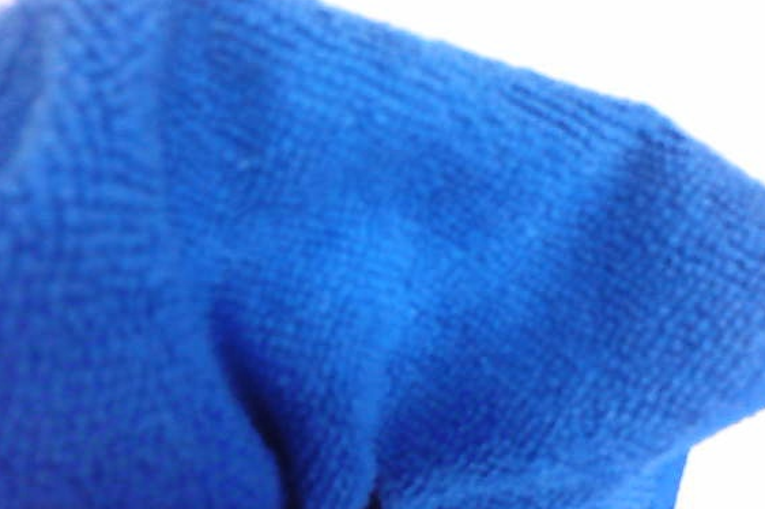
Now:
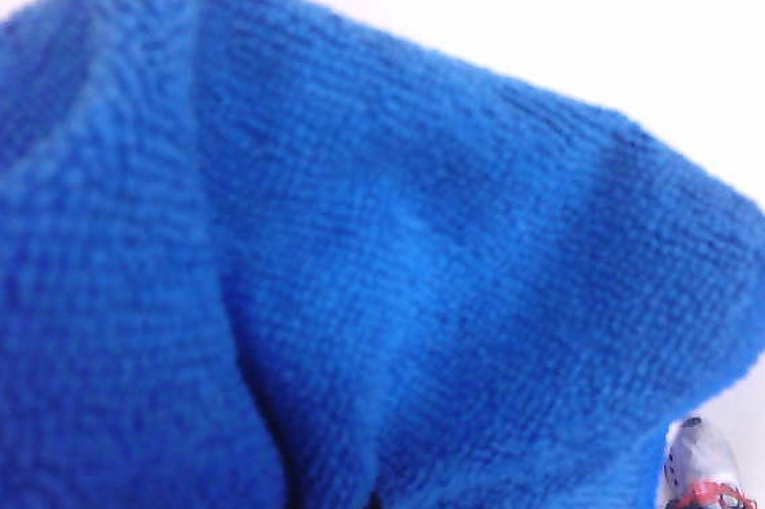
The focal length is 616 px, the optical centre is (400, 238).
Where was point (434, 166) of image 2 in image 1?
moved
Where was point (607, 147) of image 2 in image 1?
moved
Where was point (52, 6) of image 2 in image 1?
moved
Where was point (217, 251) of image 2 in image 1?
moved
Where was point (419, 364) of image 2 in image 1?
moved
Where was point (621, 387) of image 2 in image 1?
moved
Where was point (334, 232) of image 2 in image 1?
moved
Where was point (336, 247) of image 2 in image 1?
moved
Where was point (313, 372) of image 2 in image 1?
moved
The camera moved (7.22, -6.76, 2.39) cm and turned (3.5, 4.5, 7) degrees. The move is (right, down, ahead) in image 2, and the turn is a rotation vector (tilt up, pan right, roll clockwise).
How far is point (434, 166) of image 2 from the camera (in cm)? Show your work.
Match in image 1: it moved, so can't triangulate
Estimated depth ≈ 8.3 cm
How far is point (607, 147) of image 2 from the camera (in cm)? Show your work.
Match in image 1: it moved, so can't triangulate
Estimated depth ≈ 8.7 cm
